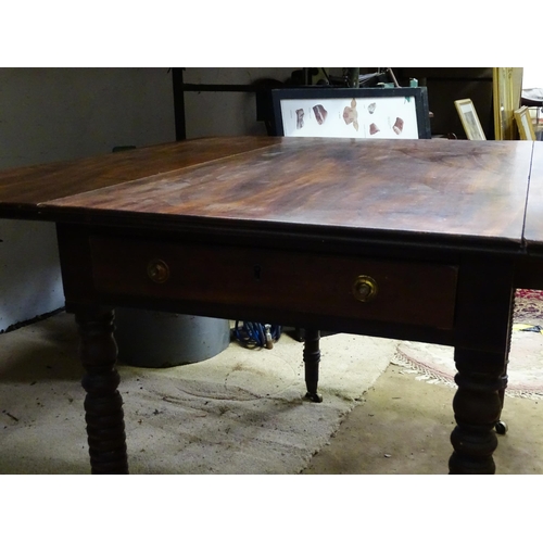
Input: Let me know the length of the table drawer at pixel 276,281. (in m) Return JSON.
Output: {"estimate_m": 0.51}
Input: would the bobbin turned leg at pixel 481,360 be more than 0.047 m across
Return JSON.
Output: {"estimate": true}
